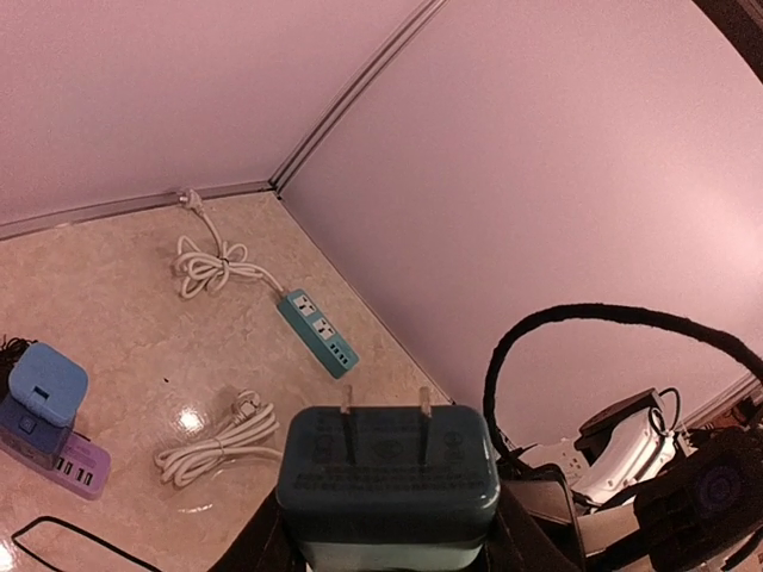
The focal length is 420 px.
Input: Measured only along the gripper's pointing direction, how far away from the fingertips is the purple power strip?
Output: 5.4 in
Input: Measured only along the gripper's pointing direction, how far away from the fingertips is the light blue charger?
Output: 5.4 in
Input: Horizontal and vertical move so the jaws point at the purple power strip?
Output: Left by 11.1 in, down by 7.7 in
